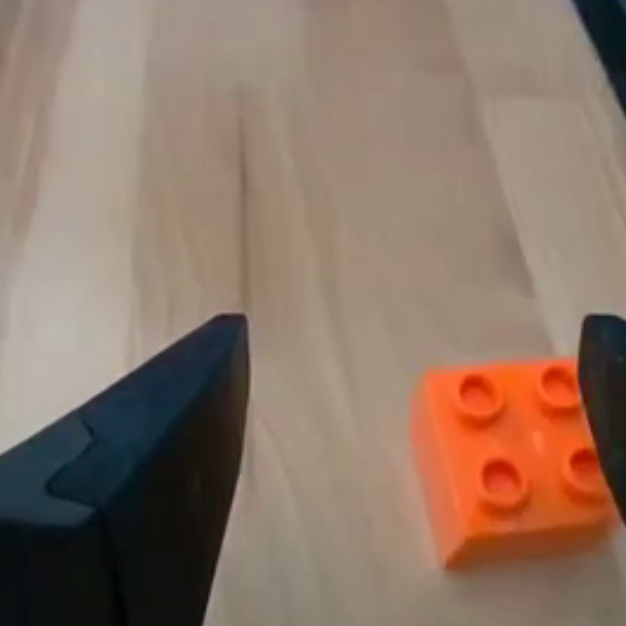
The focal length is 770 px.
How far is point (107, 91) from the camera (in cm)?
21.3
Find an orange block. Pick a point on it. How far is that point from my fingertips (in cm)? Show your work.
Where the fingertips would meet: at (409, 361), depth ≈ 11.0 cm
Orange block: at (508, 463), depth ≈ 13.7 cm
Ahead = object depth − fingertip depth = 13.7 − 11.0 = 2.7 cm
Right of the fingertips ≈ 2.0 cm
Down from the fingertips ≈ 2.3 cm
Distance = √(ahead² + right² + down²) = √(2.7² + 2.0² + 2.3²) = 4.1 cm
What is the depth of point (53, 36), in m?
0.22
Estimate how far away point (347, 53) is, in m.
0.23
